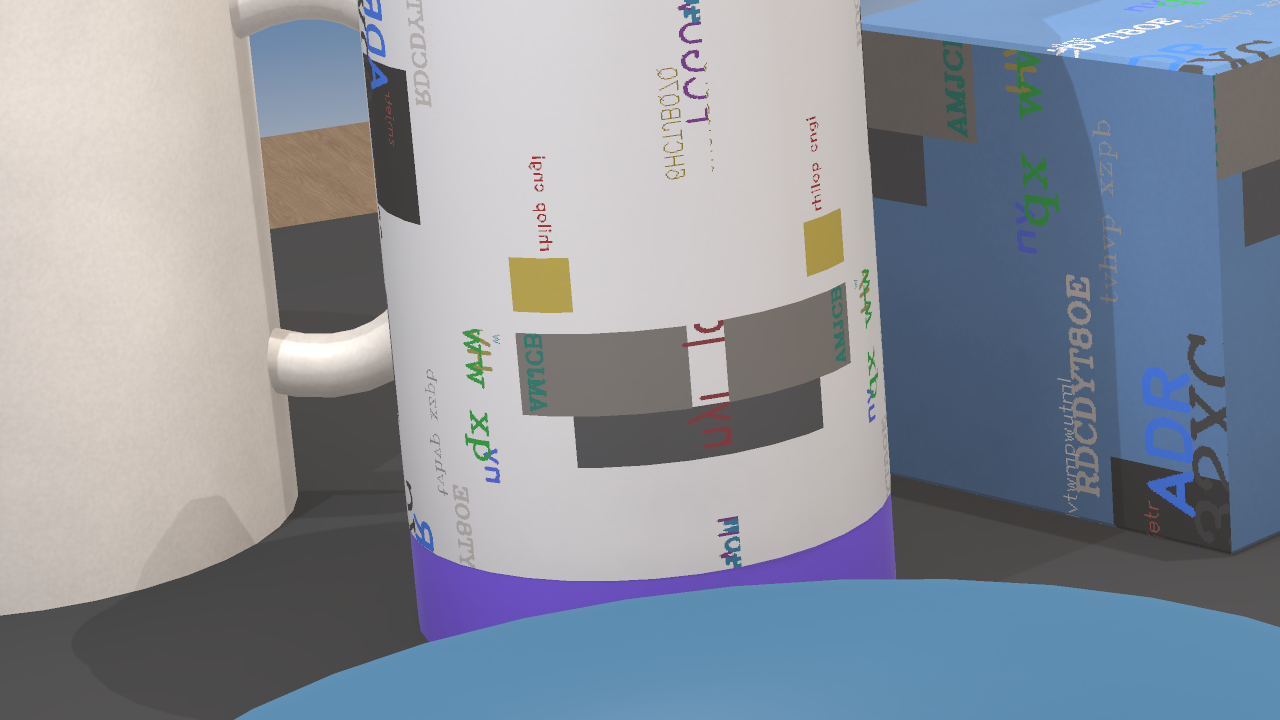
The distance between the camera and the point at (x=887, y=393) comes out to 0.632 metres.
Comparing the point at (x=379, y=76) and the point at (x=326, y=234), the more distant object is the point at (x=326, y=234).
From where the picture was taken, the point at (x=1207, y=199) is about 0.575 metres away.
